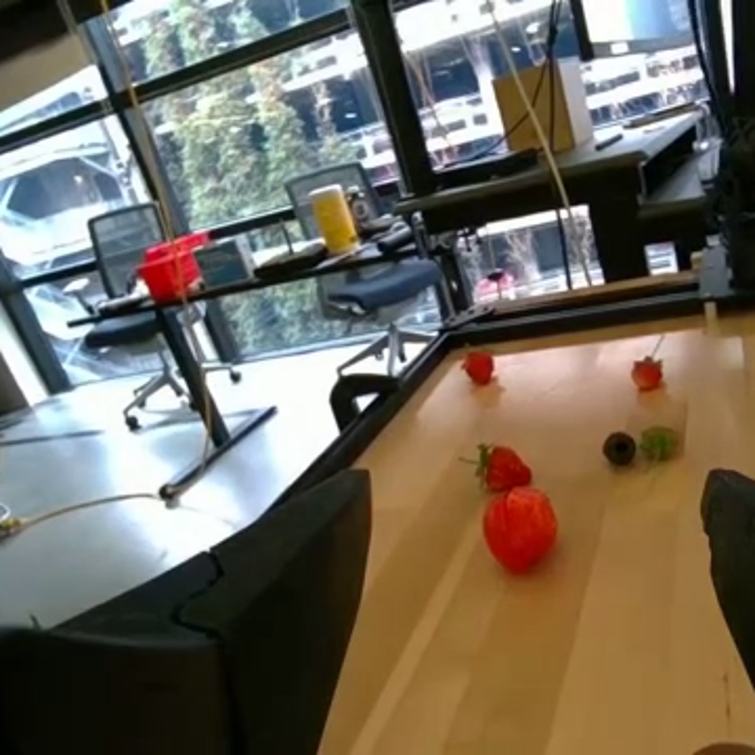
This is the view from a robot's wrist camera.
Sweeping the dark berry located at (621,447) farther from the big strawberry located at (504,470): fingers go on which side of the dark berry, left or right, in the camera view? -> left
To slide the big strawberry located at (504,470) horizontally in the image until it touches the dark berry, which way does the big strawberry located at (504,470) move, left or right? -> right
